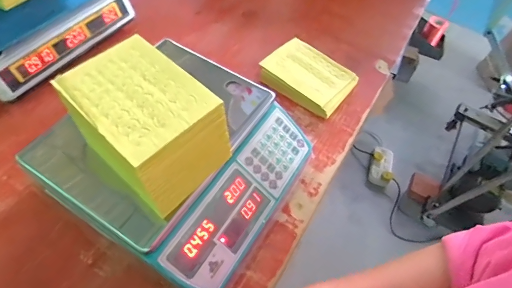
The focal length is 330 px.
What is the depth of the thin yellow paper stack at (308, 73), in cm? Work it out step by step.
Endpoints: (269, 54), (343, 100)
Actual size ≈ 18.0 cm
Size in the image = √((343 - 269)² + (100 - 54)²) = 87 px
Depth = focal length · actual size / size in the image = 330 · 18.0 / 87 = 68.3 cm
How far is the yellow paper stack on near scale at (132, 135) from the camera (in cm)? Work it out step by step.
Endpoints: (90, 58), (206, 178)
Actual size ≈ 20.3 cm
Size in the image = √((206 - 90)² + (178 - 58)²) = 167 px
Depth = focal length · actual size / size in the image = 330 · 20.3 / 167 = 40.1 cm
